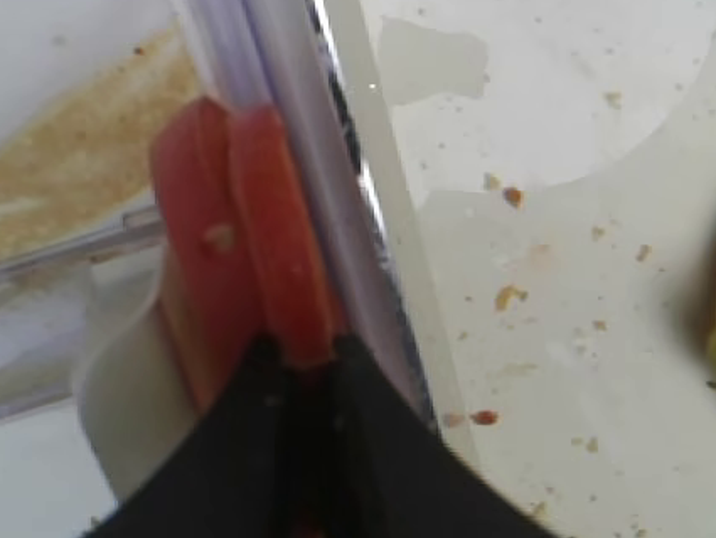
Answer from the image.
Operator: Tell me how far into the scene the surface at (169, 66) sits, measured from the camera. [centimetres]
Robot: Looks like 15.1 centimetres.
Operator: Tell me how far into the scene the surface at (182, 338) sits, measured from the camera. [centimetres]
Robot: Looks like 12.4 centimetres.
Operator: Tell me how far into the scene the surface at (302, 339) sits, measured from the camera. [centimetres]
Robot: Looks like 11.5 centimetres.
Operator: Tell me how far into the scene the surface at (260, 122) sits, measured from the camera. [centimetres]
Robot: Looks like 11.9 centimetres.
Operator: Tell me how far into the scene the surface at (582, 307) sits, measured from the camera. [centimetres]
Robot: Looks like 18.6 centimetres.
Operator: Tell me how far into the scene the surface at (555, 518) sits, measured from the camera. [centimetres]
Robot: Looks like 21.2 centimetres.
